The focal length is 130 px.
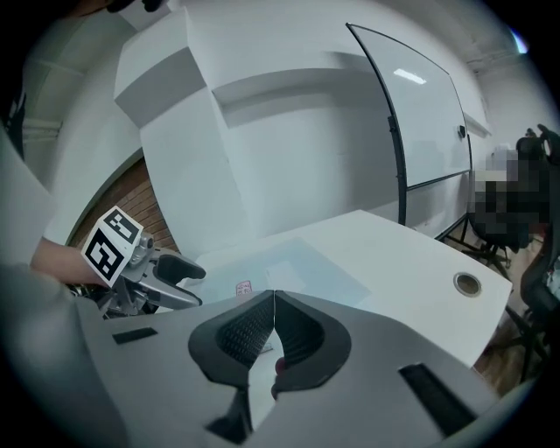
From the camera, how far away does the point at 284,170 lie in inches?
27.10

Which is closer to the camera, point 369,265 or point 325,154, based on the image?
point 369,265

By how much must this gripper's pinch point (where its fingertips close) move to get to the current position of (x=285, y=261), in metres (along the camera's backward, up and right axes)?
(-0.280, -0.057, 0.027)

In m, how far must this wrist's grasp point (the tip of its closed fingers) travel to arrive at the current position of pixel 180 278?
0.237

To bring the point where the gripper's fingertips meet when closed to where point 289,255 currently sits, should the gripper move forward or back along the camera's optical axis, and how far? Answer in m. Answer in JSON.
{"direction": "forward", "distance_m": 0.302}

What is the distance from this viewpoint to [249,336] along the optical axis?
7.0 cm

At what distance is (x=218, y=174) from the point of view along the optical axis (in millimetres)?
495

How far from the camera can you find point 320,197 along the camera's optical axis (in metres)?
0.750

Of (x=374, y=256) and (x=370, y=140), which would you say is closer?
(x=374, y=256)

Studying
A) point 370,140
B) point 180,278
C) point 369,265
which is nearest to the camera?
point 180,278

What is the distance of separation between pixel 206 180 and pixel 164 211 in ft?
0.907

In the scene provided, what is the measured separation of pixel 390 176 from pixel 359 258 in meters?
0.838

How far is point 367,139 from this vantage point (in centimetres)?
65.2

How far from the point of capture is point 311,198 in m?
0.748

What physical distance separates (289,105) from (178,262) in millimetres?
845

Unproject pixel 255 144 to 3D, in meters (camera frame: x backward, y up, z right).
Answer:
(-0.635, 0.424, -0.122)

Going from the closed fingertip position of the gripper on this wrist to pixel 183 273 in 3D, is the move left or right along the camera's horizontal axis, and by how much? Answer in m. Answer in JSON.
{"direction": "left", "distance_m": 0.189}

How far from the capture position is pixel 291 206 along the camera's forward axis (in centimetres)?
75.6

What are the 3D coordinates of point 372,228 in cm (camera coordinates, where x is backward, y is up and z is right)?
(-40.2, -1.5, 32.2)

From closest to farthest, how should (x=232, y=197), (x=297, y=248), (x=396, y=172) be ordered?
(x=297, y=248) → (x=232, y=197) → (x=396, y=172)

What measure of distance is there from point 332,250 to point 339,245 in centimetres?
3.4

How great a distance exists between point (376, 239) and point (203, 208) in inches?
26.01

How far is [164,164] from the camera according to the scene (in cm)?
46.0

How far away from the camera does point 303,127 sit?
2.035 feet

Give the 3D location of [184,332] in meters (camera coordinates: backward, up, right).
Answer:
(-0.041, -0.048, -0.042)

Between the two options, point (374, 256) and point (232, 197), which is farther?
point (232, 197)

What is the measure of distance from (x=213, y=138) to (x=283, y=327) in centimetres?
62.3
